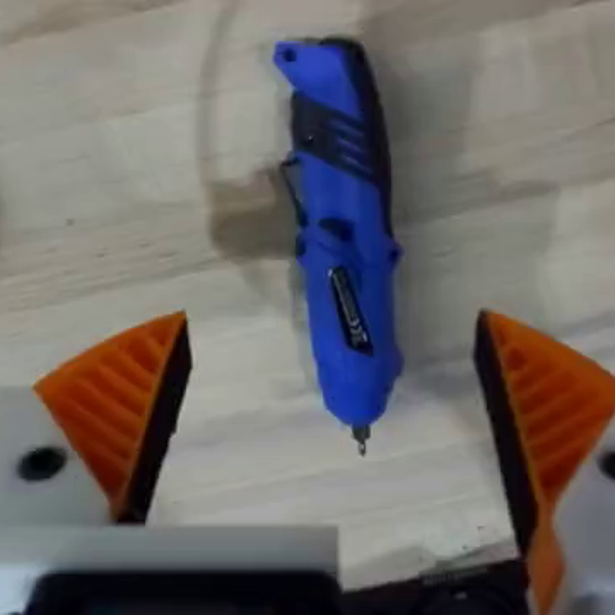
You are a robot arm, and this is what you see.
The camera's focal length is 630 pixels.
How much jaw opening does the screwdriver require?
5.0 centimeters
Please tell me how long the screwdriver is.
21.5 centimeters
